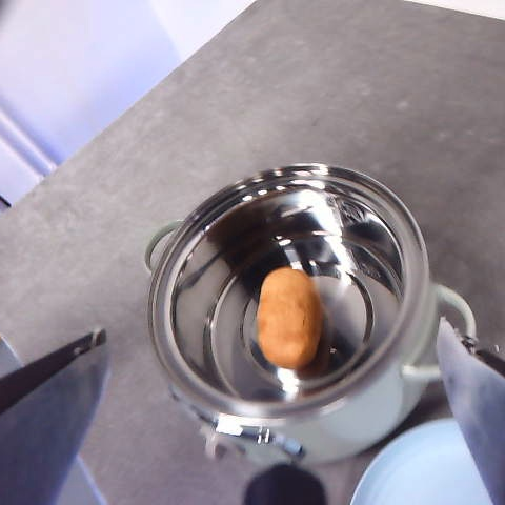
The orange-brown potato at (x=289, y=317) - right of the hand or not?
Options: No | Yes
Yes
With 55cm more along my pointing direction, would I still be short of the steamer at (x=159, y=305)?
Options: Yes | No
No
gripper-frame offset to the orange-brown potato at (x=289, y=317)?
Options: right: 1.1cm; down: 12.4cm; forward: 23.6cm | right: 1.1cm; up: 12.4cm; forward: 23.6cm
right: 1.1cm; down: 12.4cm; forward: 23.6cm
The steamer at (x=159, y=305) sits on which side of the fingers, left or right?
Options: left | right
left
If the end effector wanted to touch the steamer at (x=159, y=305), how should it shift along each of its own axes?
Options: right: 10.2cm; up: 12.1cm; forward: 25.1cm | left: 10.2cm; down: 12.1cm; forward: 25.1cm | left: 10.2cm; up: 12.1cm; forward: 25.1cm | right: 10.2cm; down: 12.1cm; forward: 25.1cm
left: 10.2cm; down: 12.1cm; forward: 25.1cm
